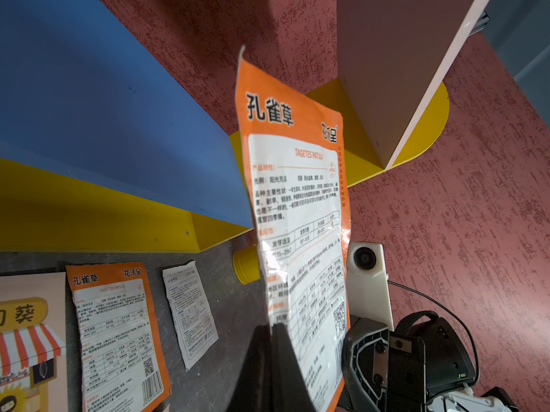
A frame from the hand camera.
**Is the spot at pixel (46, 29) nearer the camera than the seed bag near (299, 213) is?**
no

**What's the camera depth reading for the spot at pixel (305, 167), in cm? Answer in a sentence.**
Measured from the camera, the spot at pixel (305, 167) is 11.3 cm away.

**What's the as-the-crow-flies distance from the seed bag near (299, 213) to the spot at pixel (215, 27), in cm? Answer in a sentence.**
Measured point to point, the seed bag near (299, 213) and the spot at pixel (215, 27) are 48.6 cm apart.

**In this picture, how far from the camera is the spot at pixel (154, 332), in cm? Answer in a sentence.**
The estimated depth of the spot at pixel (154, 332) from the camera is 31.6 cm.

